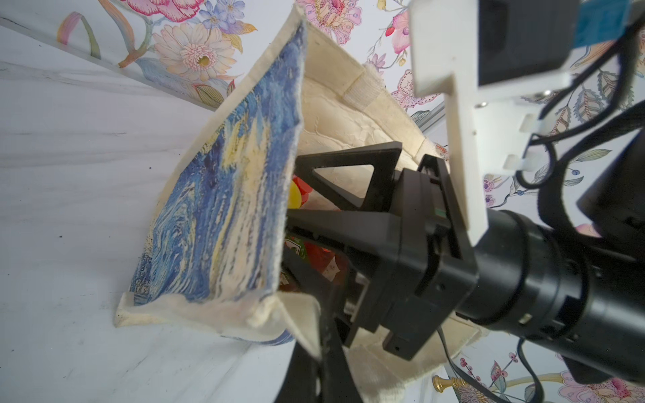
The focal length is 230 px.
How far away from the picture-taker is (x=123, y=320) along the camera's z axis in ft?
0.796

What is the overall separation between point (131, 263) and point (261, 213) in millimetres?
298

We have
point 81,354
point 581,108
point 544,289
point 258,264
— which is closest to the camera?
point 258,264

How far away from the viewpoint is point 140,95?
1.299ft

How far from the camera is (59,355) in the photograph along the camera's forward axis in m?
0.209

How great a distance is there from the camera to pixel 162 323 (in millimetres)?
266

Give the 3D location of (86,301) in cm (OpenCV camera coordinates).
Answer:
(-24.3, 10.2, 23.6)

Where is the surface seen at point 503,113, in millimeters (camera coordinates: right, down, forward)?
(78, -33, 95)

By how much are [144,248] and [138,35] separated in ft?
1.130

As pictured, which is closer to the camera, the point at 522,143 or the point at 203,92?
the point at 522,143

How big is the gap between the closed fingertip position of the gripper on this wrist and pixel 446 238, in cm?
6.4

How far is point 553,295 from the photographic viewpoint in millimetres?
101

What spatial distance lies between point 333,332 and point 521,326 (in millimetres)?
96

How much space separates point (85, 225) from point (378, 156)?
0.338 m

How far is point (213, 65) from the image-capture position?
1.506 ft

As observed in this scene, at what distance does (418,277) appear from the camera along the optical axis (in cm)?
8.2

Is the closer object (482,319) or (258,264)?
(258,264)

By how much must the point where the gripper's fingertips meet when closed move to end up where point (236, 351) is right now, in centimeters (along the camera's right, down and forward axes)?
(-11.2, 14.5, 21.0)

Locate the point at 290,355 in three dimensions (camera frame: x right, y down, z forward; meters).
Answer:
(-0.045, 0.230, 0.350)

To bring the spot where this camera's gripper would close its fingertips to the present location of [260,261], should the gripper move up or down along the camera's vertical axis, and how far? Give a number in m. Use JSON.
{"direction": "up", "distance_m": 0.030}

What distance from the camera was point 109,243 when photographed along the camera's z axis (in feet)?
0.888

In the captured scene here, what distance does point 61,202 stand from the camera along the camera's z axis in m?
0.260

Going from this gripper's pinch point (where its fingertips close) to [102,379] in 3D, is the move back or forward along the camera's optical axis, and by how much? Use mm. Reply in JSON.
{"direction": "forward", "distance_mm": 123}

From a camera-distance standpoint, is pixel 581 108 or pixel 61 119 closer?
pixel 61 119

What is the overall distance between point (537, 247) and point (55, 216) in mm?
423

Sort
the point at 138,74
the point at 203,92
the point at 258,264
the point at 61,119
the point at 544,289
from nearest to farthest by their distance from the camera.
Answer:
the point at 258,264, the point at 544,289, the point at 61,119, the point at 138,74, the point at 203,92

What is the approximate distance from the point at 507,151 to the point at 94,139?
45.5 centimetres
